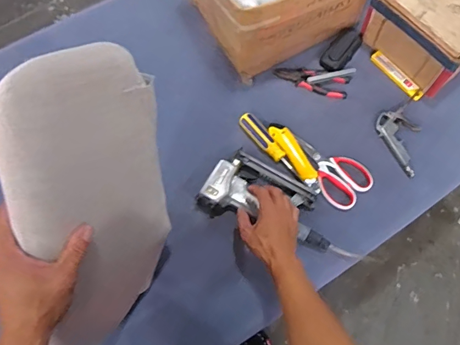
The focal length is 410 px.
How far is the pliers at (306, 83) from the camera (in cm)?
84.4
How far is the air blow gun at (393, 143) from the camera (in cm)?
82.4
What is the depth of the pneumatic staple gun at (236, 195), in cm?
75.4
